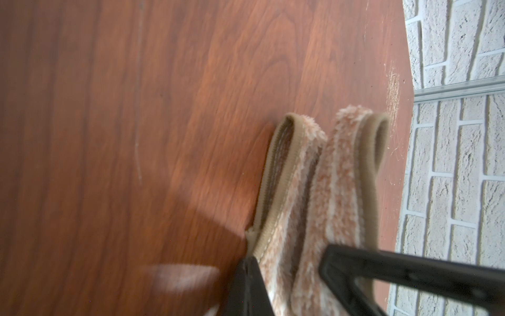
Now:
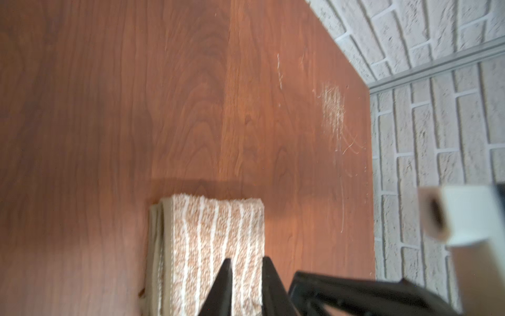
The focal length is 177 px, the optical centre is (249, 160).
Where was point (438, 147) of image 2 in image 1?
[485, 173]
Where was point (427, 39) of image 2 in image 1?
[503, 46]
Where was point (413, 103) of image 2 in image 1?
[461, 120]
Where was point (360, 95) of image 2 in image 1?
[409, 97]
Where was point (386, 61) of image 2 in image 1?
[444, 65]
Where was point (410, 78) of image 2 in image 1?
[463, 92]
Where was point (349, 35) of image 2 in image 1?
[418, 22]
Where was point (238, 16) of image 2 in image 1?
out of view
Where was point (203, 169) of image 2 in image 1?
[278, 96]
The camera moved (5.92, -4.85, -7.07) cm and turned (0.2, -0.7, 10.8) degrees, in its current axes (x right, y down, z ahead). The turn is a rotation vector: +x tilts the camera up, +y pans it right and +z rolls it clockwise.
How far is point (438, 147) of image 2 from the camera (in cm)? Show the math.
Same point in image 1: (485, 173)
Lens distortion: small
With the camera's turn undone = (485, 173) rotated by (-0.2, 0.7, -10.8) degrees = (489, 128)
Parallax in x = 489 - 438 = 51 px
Pixels from centre = 489 - 249 = 240 px
Depth = (focal length * move right - pixels from centre * move ahead) / parallax = (177 * 5.92 - 240 * (-7.07)) / 51 = (1047.84 - (-1696.8)) / 51 = 2744.64 / 51 = 53.8 cm
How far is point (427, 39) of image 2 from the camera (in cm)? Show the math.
Same point in image 1: (503, 46)
Lens distortion: small, but non-square pixels can throw off triangulation
Depth by eye: about 46.7 cm
